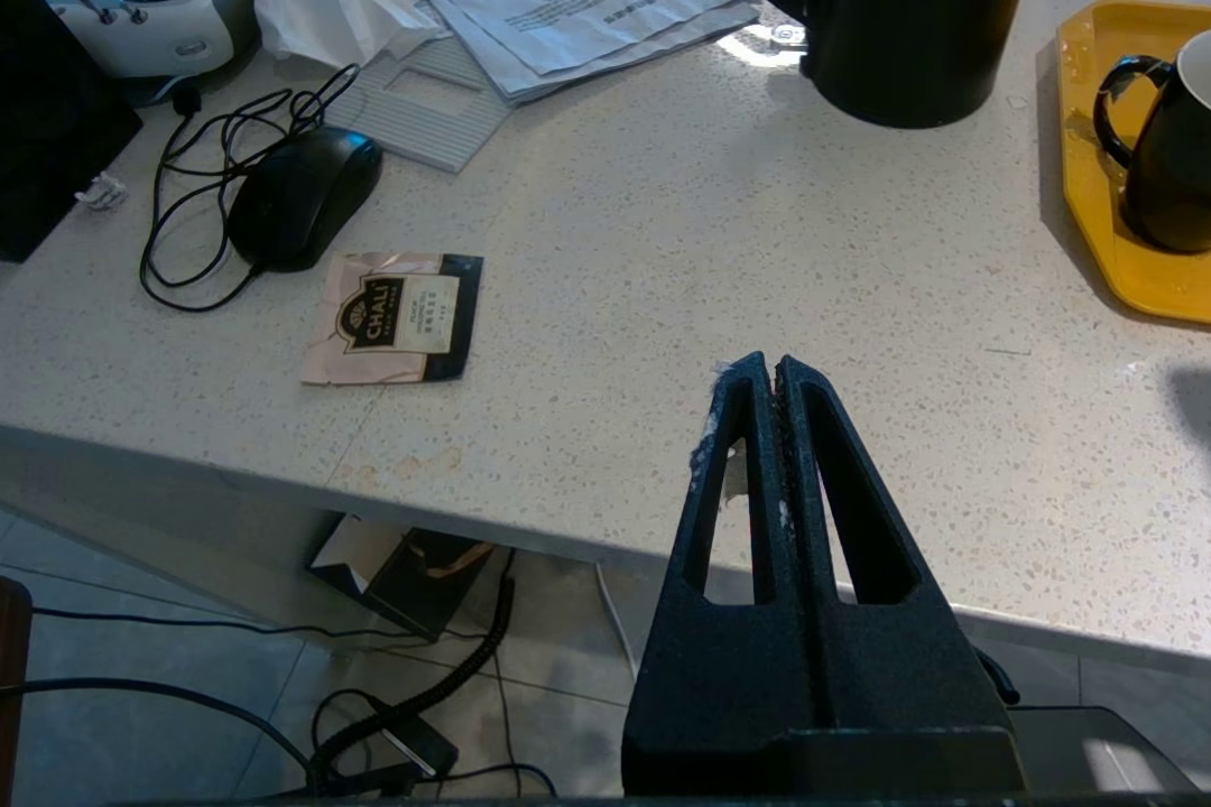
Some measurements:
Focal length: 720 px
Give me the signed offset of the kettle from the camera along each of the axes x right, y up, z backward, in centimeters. (13.1, 23.0, -46.1)
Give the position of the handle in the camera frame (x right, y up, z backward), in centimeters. (25.1, 19.3, -39.9)
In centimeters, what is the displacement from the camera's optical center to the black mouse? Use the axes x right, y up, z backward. (-24.6, 14.5, -45.3)
